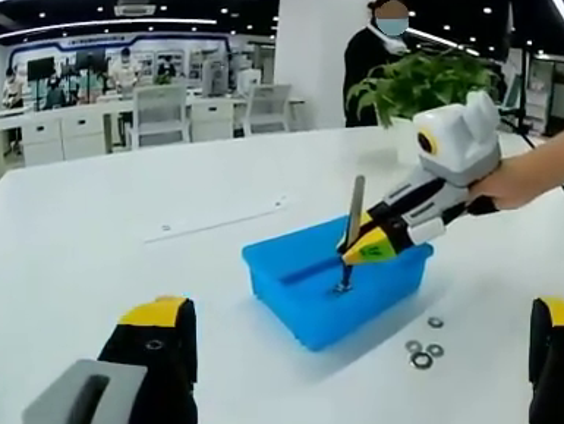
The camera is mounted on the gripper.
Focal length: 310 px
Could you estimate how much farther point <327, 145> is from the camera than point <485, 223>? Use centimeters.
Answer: 56.3 cm
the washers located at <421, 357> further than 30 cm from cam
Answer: nope
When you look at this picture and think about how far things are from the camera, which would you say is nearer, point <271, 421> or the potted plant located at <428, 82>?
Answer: point <271, 421>
